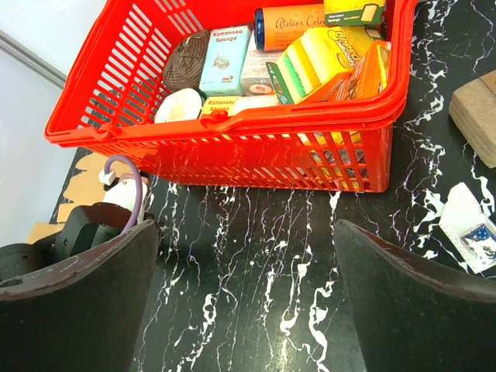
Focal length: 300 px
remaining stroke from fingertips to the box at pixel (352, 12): 331 millimetres
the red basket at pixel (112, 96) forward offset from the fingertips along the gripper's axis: 341 millimetres
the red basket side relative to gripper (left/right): left
